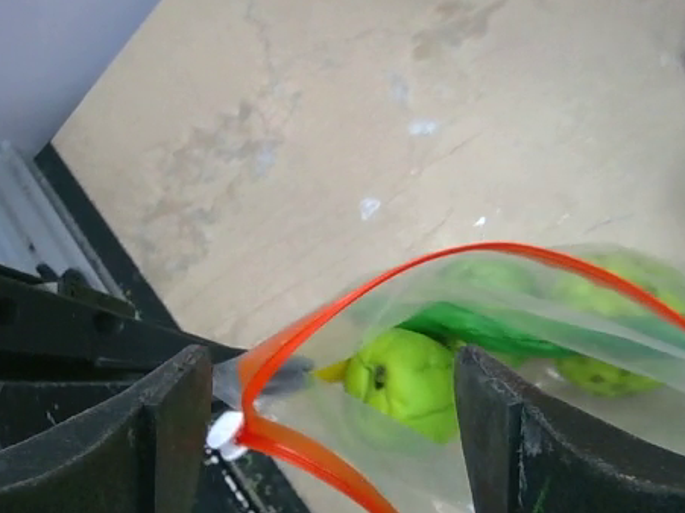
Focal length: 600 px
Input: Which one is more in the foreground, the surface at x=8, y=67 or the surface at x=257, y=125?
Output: The surface at x=257, y=125
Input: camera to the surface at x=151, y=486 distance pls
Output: 9.8 cm
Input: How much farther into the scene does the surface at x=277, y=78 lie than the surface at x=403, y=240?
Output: 8.7 cm
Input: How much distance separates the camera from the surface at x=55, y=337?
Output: 17.2 cm
